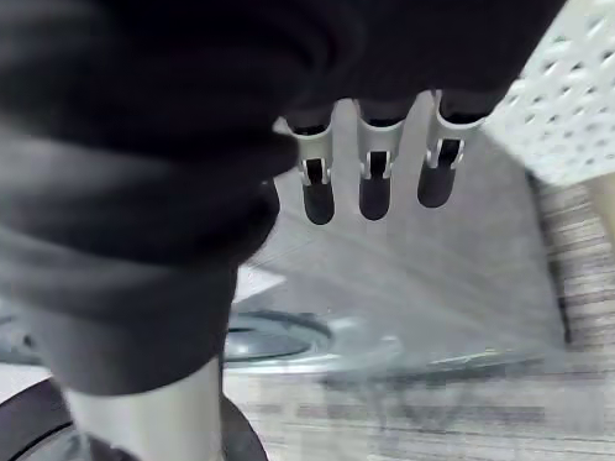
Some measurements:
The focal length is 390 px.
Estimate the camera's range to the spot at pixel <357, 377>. Looks like 0.789 m.
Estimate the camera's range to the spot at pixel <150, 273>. Looks like 0.058 m.
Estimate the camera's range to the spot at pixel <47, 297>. Looks like 0.056 m.
